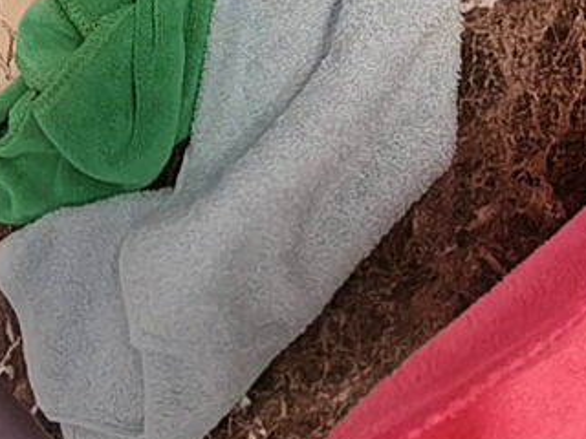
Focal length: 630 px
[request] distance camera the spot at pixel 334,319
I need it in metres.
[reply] approx. 0.280 metres
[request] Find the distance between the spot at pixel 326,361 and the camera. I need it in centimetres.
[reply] approx. 28.3 centimetres
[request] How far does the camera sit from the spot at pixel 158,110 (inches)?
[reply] approx. 10.8 inches
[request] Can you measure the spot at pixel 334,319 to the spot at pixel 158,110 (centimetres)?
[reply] approx. 12.2 centimetres
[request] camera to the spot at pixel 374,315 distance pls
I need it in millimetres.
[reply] approx. 270 millimetres
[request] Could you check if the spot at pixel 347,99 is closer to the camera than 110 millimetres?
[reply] nope
